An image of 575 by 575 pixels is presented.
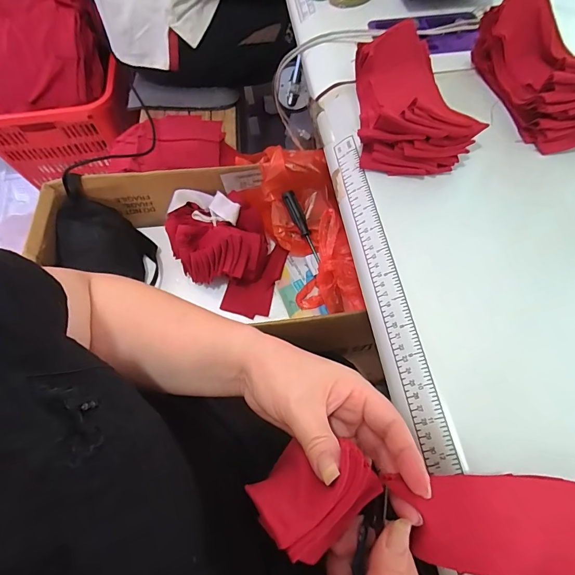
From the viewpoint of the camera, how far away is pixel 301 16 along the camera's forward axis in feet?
1.699

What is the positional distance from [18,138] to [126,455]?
118.4 centimetres

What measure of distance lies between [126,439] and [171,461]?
3.7cm

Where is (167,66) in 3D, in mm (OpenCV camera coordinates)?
(-262, -482, 813)

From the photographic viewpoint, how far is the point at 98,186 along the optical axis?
0.662m

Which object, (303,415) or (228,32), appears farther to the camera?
(228,32)

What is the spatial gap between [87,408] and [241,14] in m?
0.889

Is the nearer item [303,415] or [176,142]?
[303,415]

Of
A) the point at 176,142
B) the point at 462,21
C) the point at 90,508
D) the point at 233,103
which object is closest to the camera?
the point at 90,508

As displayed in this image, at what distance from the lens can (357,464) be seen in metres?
0.207

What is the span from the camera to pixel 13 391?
7.09 inches

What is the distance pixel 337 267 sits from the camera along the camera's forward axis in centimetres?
55.1

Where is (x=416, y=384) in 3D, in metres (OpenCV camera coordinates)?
(0.103, 0.077, 0.297)

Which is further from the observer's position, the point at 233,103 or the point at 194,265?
the point at 233,103

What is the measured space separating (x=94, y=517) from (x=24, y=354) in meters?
0.089

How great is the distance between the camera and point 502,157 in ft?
1.272

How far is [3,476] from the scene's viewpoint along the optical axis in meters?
0.159

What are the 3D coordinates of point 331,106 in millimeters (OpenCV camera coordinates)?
(53, -215, 442)

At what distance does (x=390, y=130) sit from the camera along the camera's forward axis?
1.173 feet

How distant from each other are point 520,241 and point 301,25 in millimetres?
404

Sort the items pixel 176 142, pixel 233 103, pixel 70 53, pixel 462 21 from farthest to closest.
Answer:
pixel 70 53 → pixel 233 103 → pixel 176 142 → pixel 462 21

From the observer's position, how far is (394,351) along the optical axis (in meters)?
0.316

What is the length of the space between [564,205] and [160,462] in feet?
1.363
